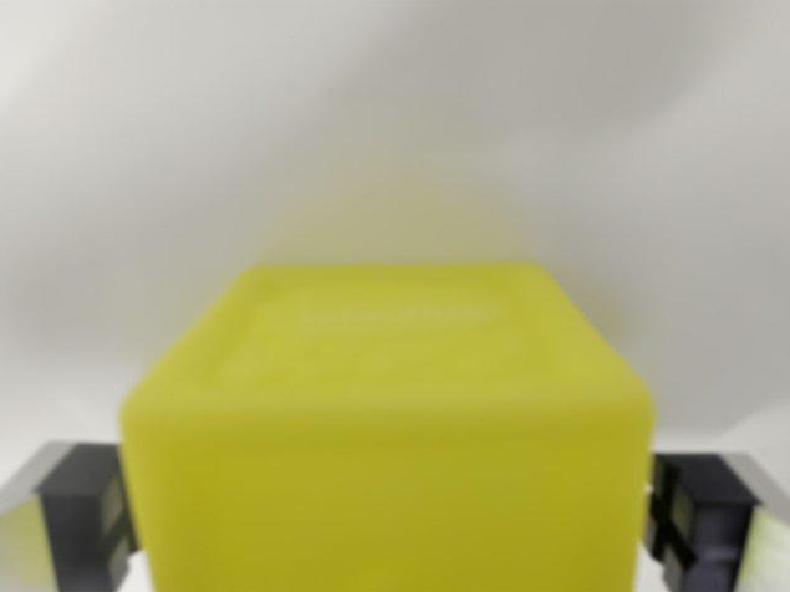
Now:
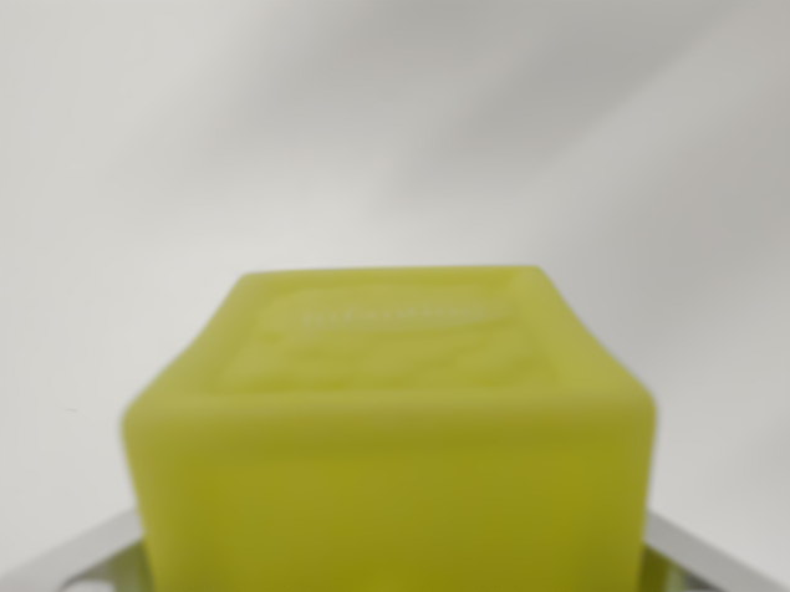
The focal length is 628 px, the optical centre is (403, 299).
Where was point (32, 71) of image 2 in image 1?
out of view
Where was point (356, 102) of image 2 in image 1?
[259, 113]
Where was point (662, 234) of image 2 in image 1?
out of view
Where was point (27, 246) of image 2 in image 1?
out of view
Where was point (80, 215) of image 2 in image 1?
out of view
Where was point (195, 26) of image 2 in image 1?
out of view
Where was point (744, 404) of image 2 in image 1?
out of view
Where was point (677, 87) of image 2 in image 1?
out of view
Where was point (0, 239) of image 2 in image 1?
out of view
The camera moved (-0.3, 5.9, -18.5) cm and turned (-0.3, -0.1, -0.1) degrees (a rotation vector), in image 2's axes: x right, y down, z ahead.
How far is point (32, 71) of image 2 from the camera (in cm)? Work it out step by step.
In image 1: out of view, so can't triangulate
Depth ~ 28.9 cm
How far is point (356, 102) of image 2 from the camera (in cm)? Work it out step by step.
In image 1: (259, 113)
Lens distortion: small
Corrected for the turn = (259, 113) rotated by (0.3, 0.1, 0.1) degrees = (260, 109)
Shift in x = 260 - 356 = -96 px
Pixels from centre = 260 - 403 = -143 px
Depth = (focal length * move right - pixels from centre * move ahead) / shift = (628 * (-0.3) - (-143) * (-18.5)) / (-96) = (-188.4 - 2645.5) / (-96) = -2833.9 / (-96) = 29.5 cm
